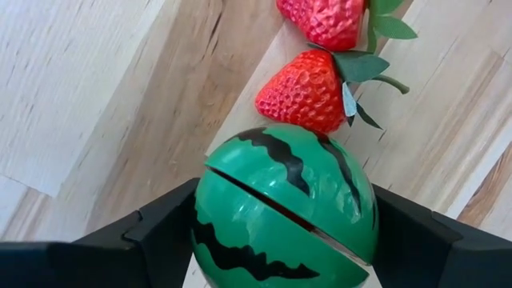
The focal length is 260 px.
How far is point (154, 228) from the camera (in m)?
0.064
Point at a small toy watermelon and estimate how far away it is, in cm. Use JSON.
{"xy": [285, 192], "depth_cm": 6.6}
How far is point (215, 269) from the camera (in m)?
0.068
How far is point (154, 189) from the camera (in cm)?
11.4
